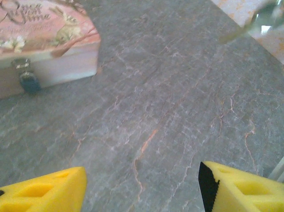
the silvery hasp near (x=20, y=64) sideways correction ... Left by 17 cm.
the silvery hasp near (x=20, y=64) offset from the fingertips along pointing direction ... 17 cm.
